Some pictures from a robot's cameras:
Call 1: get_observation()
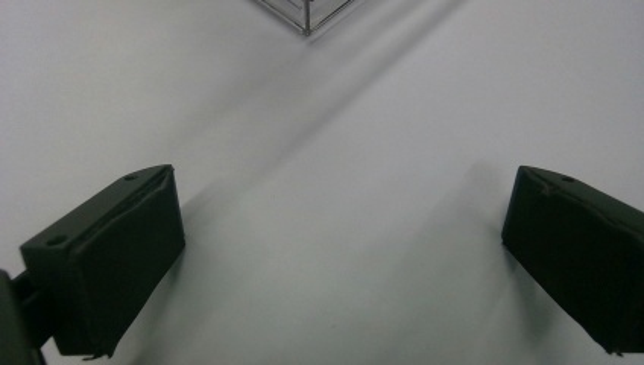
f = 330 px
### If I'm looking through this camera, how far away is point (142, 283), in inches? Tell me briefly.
Its depth is about 2.7 in.

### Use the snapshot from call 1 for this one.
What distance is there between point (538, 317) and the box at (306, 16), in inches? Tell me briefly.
About 4.9 in.

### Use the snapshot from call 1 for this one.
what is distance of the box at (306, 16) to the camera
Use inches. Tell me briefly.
4.9 in.

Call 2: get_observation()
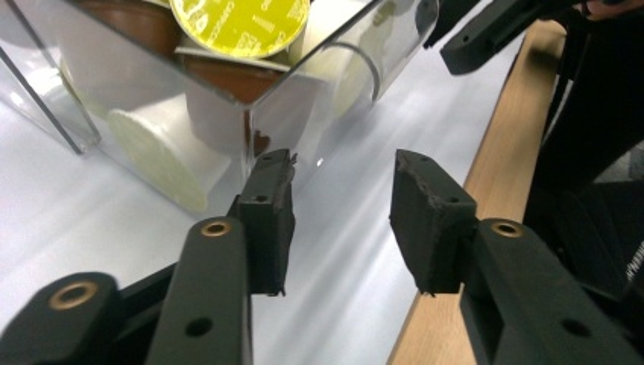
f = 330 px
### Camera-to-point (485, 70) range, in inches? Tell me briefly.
I'd estimate 10.7 in.

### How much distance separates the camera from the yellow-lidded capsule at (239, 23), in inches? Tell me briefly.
It's 5.0 in away.

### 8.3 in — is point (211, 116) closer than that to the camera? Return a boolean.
True

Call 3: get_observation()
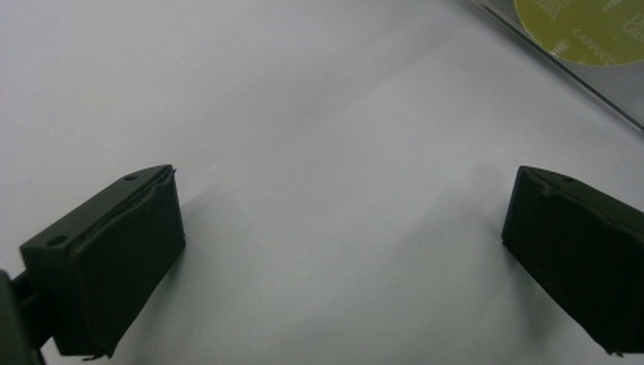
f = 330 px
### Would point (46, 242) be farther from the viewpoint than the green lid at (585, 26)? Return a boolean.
False

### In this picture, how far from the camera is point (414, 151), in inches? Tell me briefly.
4.3 in from the camera.

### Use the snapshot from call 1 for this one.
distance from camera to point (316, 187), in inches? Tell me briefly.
Close to 4.0 in.

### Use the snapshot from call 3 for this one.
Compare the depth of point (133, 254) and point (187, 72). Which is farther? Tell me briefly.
I think point (187, 72).

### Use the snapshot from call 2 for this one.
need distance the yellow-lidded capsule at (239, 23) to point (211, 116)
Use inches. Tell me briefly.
Best guess: 2.3 in.

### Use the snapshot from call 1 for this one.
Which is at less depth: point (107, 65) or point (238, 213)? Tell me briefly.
It's point (238, 213).

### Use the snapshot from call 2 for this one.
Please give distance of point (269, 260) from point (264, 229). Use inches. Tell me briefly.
Estimated: 0.3 in.

